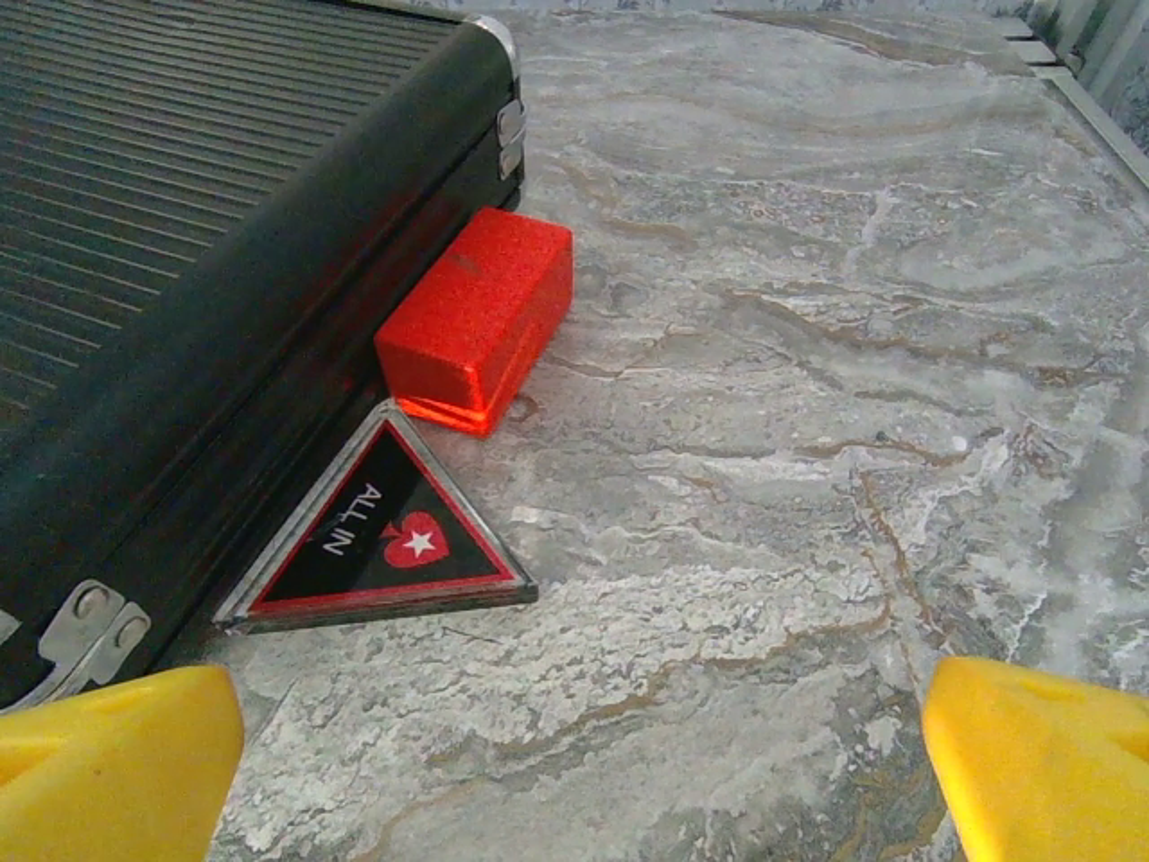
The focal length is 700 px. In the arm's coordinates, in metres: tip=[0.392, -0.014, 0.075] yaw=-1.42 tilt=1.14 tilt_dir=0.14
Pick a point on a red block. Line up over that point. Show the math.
Red block: pixel (476, 315)
Spot straight below the gripper: (583, 799)
Gap right in the image ≈ -0.026 m
Gap up in the image ≈ 0.105 m
Image right, in the arm's axes = (cos(yaw), sin(yaw)) = (cos(-1.42), sin(-1.42)) = (0.150, -0.989)
Image up, in the arm's axes = (-sin(yaw), cos(yaw)) = (0.989, 0.150)
Move = gap right × image right + gap up × image up = -0.026 × (0.150, -0.989) + 0.105 × (0.989, 0.150) = (0.100, 0.041) m
Target = tip + move = (0.392, -0.014) + (0.100, 0.041) = (0.492, 0.027) m
Length of the move = √(0.100² + 0.041²) = 0.108 m
Lined up before moving (within 0.02 m)? 0.108 ≥ 0.02, so no
